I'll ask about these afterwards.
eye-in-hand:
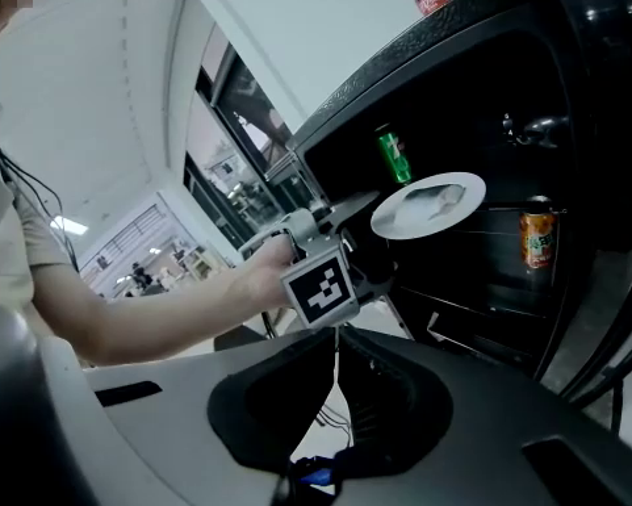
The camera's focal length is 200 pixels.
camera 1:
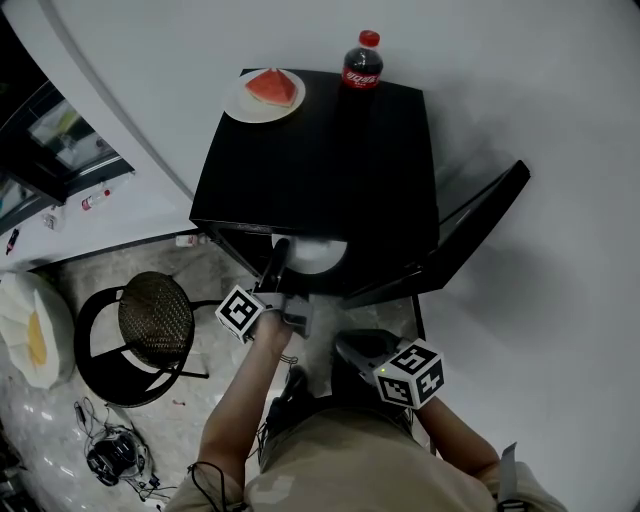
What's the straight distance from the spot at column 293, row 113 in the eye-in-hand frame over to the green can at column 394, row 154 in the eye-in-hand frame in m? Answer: 0.532
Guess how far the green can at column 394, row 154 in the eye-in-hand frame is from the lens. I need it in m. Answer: 0.306
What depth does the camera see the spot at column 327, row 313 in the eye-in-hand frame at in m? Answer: 0.163
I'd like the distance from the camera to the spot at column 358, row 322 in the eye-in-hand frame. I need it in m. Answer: 1.282
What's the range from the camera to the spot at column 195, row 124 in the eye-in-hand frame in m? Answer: 1.666
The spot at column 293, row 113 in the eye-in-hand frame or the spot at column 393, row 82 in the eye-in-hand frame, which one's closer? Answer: spot at column 393, row 82 in the eye-in-hand frame
